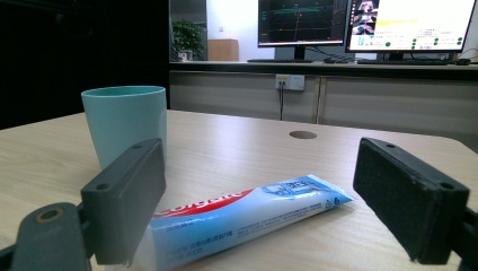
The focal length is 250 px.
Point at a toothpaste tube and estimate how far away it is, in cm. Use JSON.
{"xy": [201, 228], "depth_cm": 16.1}
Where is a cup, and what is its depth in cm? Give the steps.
Position in the image: (125, 110)
Edges: (90, 130), (165, 115)
Size in pixels = √((165 − 90)² + (130 − 115)²) = 76 px
True size ≈ 7.7 cm
Depth = focal length × true size / size in pixels = 250 × 7.7 / 76 = 25.3 cm
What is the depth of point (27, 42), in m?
1.142
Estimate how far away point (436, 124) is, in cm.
124.6
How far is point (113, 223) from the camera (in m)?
0.065
